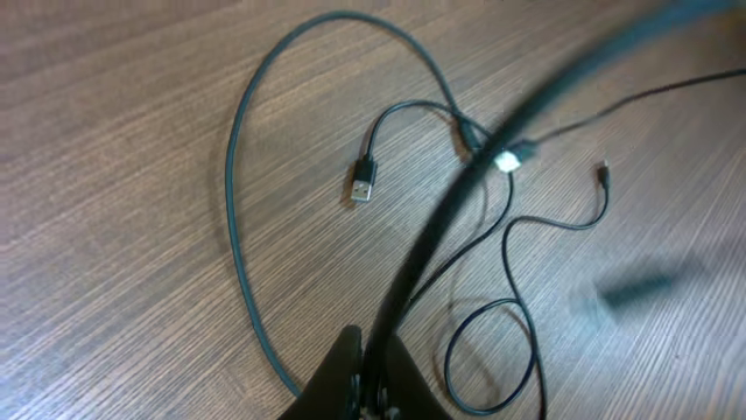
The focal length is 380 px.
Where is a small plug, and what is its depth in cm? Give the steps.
Location: (364, 173)
Edges: (361, 200), (366, 155)
Span in the image = sqrt((366 - 361)^2 + (200 - 155)^2) = 45 px
Physical span: about 3.2 cm
Depth = focal length * physical span / span in the image = 380 * 3.2 / 45 = 27.0 cm
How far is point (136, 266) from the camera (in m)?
0.198
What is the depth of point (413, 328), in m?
0.253
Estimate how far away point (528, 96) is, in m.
0.358
